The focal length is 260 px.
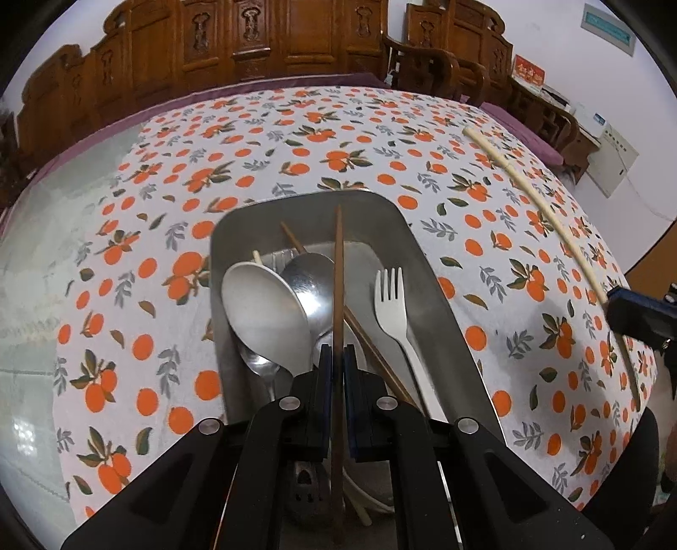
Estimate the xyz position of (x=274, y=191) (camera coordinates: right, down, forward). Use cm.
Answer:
(-6.3, -9.7, 24.3)

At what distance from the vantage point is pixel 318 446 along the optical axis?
0.214ft

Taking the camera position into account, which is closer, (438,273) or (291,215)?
(291,215)

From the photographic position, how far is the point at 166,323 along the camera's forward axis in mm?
165

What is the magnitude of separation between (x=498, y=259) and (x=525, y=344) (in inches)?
3.57

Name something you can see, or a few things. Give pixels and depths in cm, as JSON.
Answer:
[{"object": "dark wooden chopstick", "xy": [337, 271], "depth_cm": 15.1}, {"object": "steel tray", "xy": [416, 276], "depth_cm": 16.1}]

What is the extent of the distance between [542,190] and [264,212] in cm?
45.6

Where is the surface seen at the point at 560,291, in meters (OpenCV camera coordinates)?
(0.253, 0.004, 0.216)

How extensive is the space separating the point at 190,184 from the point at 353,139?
0.218 metres

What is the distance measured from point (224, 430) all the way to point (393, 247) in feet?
0.515

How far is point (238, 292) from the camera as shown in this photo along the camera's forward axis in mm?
133

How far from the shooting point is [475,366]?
114 mm

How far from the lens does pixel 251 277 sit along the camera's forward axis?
0.128m

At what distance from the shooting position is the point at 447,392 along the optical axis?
0.148 m

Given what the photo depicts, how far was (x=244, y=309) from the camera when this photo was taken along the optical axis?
0.135m

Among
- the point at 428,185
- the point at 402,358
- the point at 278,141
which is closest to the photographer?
the point at 402,358

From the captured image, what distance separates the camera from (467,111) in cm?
48.7

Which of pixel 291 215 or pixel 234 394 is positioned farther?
pixel 291 215
